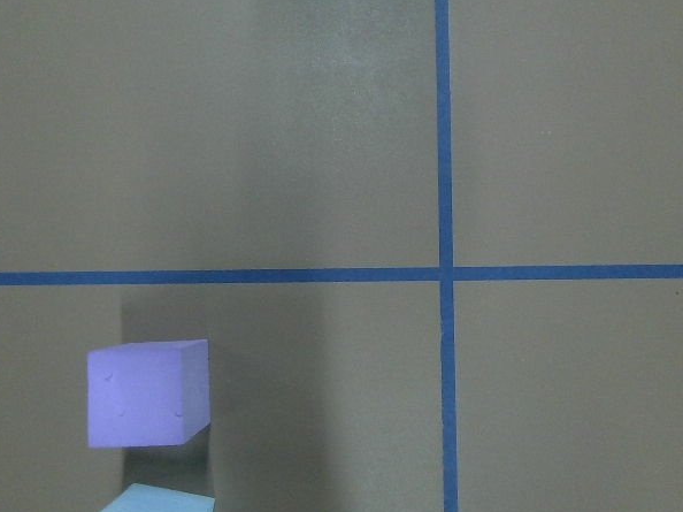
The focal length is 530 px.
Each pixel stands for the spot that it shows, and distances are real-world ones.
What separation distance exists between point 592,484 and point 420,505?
122mm

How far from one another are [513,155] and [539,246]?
70 mm

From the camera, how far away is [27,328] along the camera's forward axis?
400 millimetres

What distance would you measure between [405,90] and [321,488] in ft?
0.98

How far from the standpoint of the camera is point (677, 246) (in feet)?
1.26

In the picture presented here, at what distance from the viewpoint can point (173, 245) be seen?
0.40 metres

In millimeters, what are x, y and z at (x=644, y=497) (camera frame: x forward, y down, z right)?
(376, 169, 212)

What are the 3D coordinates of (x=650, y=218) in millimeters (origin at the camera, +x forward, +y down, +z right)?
(387, -28, 224)

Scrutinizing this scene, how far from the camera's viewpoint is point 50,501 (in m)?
0.39

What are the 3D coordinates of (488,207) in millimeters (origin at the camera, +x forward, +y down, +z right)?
(392, -36, 108)

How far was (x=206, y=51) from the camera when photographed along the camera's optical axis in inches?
15.95

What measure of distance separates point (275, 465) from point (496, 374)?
17.3cm

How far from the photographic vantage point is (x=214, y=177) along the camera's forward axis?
40.1 centimetres

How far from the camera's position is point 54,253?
40.2 cm

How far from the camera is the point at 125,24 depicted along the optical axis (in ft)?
1.34

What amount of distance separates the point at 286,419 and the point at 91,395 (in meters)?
0.13

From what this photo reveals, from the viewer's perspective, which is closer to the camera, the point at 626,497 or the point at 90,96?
the point at 626,497

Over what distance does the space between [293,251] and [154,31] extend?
20.3 centimetres

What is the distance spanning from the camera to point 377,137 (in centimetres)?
39.8
